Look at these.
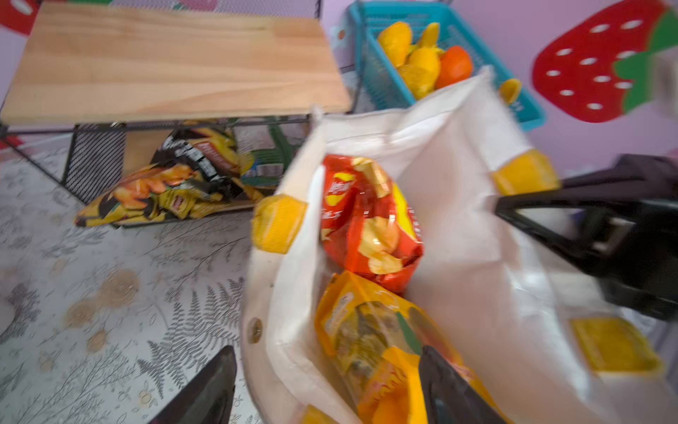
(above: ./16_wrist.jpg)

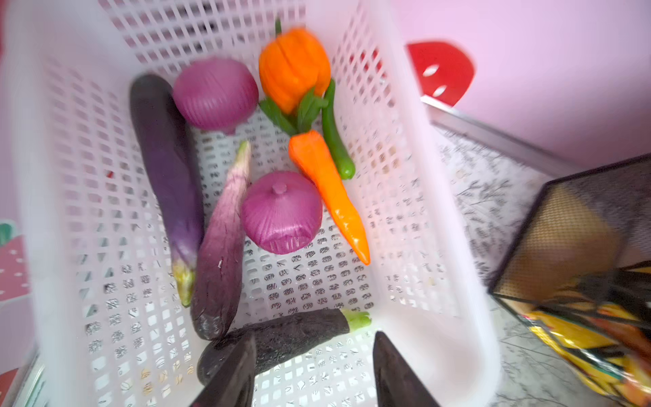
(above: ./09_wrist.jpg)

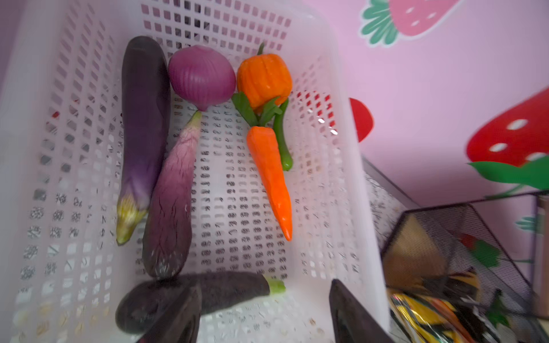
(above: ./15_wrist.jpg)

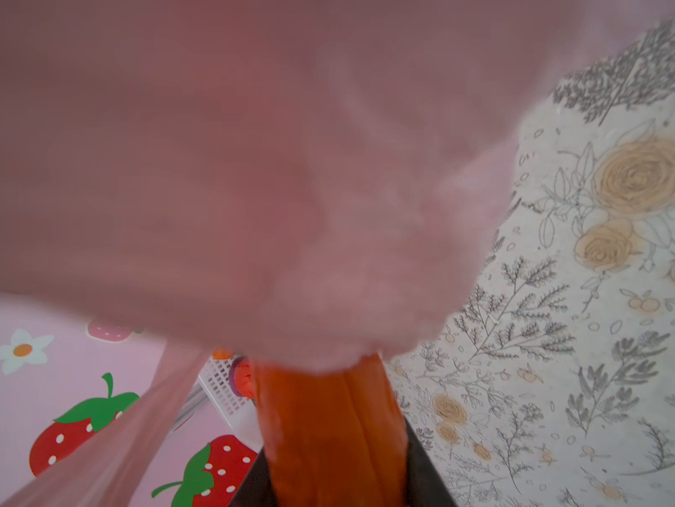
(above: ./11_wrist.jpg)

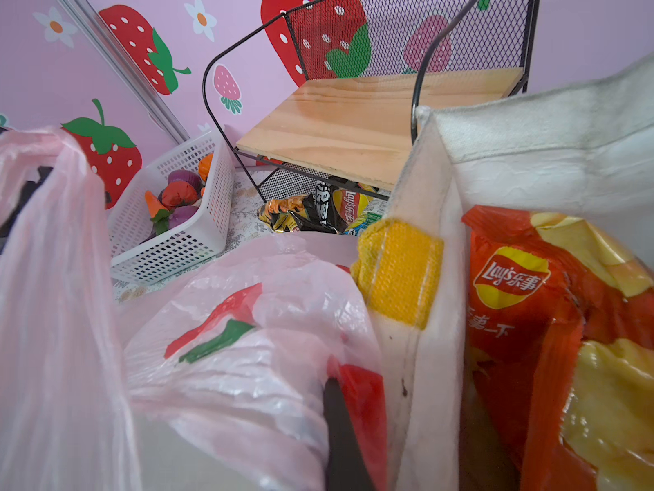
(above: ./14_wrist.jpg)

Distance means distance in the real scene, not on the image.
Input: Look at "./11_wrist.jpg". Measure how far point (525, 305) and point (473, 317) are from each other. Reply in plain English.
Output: distance from point (525, 305) to point (473, 317) is roughly 4.5 centimetres
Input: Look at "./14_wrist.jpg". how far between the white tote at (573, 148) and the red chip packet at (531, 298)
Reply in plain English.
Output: The straight-line distance between the white tote at (573, 148) and the red chip packet at (531, 298) is 7.2 centimetres.
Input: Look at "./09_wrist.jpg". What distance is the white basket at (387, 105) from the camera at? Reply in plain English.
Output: The white basket at (387, 105) is at a depth of 18.2 centimetres.
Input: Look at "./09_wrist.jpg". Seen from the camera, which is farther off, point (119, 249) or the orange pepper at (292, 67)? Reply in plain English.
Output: Between point (119, 249) and the orange pepper at (292, 67), the one lying at greater depth is the orange pepper at (292, 67).
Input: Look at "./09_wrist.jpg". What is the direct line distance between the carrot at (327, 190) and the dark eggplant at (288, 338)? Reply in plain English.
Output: The distance separating the carrot at (327, 190) and the dark eggplant at (288, 338) is roughly 12.9 centimetres.
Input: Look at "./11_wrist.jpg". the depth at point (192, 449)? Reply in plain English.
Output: The camera sees point (192, 449) at a depth of 58.2 centimetres.
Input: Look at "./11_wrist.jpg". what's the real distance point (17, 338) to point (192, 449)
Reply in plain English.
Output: From point (17, 338) to point (192, 449) it is 35.4 centimetres.
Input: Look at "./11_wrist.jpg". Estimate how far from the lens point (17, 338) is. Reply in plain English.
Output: The camera sees point (17, 338) at a depth of 41.1 centimetres.
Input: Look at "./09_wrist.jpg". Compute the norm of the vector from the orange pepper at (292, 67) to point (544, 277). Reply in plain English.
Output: Taking depth into account, the orange pepper at (292, 67) and point (544, 277) are 33.8 centimetres apart.
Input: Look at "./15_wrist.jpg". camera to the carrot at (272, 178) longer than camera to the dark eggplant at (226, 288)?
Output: Yes
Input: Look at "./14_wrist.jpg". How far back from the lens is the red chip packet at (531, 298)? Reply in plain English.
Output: The red chip packet at (531, 298) is at a depth of 14.9 centimetres.
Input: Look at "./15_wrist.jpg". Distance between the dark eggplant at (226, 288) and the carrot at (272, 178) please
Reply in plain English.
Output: Straight-line distance, the dark eggplant at (226, 288) to the carrot at (272, 178): 12.1 centimetres.
